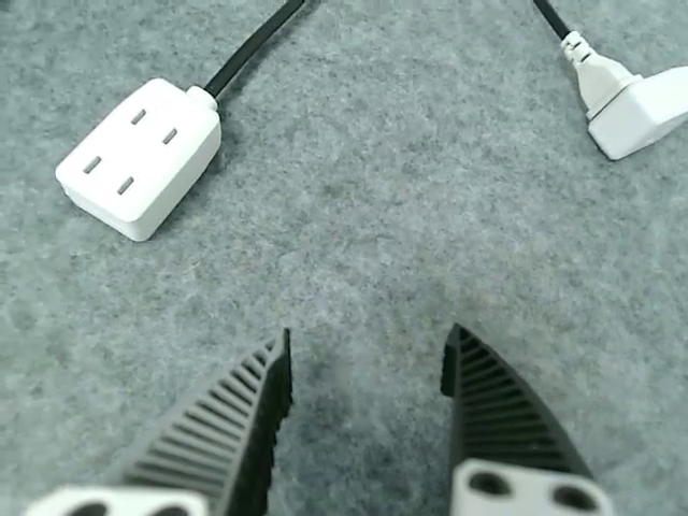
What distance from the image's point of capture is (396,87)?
184 mm

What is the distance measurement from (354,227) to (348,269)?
0.015 meters

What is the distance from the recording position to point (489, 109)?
190 millimetres

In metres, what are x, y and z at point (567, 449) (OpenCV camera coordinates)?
(0.038, 0.032, 0.080)

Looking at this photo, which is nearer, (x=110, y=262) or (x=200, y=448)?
(x=200, y=448)

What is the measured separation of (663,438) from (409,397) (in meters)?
0.087

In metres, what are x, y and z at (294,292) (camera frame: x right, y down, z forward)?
(-0.012, 0.012, 0.153)

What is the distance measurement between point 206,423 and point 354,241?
0.085 meters

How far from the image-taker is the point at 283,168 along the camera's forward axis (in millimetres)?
165

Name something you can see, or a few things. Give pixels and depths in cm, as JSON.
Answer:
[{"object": "white outlet socket", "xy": [139, 155], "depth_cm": 13.9}]

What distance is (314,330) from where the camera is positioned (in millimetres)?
151

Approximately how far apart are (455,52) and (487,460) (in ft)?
0.538

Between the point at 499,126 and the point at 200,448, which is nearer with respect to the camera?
the point at 200,448

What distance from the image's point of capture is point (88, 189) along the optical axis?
0.435 ft

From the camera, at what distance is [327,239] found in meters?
0.160

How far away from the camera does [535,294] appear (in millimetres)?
170

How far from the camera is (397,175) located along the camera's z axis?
0.567 ft
